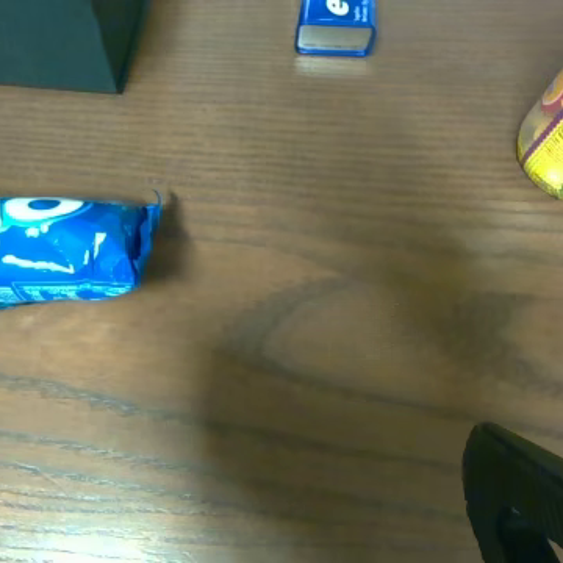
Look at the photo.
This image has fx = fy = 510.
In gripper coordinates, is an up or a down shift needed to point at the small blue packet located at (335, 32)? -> Up.
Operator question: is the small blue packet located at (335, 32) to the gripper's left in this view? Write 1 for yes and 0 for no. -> 0
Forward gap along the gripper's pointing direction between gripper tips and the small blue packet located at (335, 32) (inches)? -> 8.2 in.
